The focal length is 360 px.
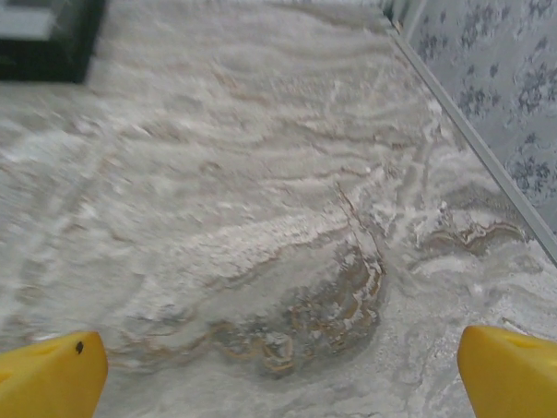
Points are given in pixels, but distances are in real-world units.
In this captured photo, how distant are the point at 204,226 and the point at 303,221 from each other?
6.7 cm

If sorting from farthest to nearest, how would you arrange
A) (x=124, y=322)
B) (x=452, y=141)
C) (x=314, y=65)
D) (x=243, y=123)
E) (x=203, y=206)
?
1. (x=314, y=65)
2. (x=452, y=141)
3. (x=243, y=123)
4. (x=203, y=206)
5. (x=124, y=322)

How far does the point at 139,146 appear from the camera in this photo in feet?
0.886

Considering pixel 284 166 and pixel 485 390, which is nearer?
pixel 485 390

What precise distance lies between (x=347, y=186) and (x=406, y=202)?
0.046 metres

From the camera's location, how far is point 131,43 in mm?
348

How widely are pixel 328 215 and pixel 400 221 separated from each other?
0.053 metres

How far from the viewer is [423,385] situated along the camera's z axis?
0.194 meters

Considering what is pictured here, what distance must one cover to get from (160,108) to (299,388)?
0.236 metres

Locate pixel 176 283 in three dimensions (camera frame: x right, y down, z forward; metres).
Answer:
(-0.060, 0.044, 0.210)

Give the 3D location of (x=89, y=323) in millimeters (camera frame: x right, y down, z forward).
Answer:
(-101, 61, 191)

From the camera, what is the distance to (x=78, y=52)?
0.292 metres

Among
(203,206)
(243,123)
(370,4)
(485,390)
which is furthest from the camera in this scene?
(370,4)

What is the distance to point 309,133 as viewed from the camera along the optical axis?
0.304m

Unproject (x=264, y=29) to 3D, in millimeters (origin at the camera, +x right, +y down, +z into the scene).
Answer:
(-16, -200, 399)

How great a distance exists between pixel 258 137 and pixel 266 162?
0.092 feet

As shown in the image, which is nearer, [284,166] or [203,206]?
[203,206]

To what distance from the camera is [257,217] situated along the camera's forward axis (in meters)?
0.246

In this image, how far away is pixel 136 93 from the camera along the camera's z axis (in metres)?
0.305

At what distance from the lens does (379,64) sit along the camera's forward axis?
38.6cm

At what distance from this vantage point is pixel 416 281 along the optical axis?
232 millimetres

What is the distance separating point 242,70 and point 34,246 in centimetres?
23.2

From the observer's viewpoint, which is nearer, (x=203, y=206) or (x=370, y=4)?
(x=203, y=206)
